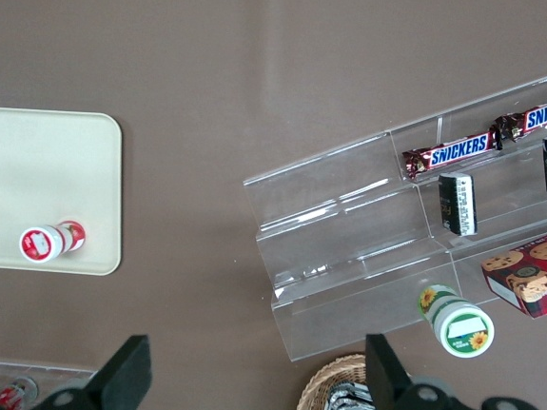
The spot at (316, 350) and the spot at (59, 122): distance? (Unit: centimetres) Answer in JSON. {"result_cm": 51.0}
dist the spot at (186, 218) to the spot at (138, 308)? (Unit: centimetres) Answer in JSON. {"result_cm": 17.4}
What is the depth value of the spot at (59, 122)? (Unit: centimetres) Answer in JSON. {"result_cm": 59.9}
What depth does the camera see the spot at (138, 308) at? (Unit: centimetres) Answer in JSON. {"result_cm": 62.7}
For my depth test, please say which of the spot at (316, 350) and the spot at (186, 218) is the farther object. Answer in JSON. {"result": "spot at (186, 218)"}
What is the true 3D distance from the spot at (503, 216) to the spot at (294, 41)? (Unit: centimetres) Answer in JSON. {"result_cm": 39.7}
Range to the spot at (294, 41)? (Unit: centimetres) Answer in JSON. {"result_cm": 54.8}
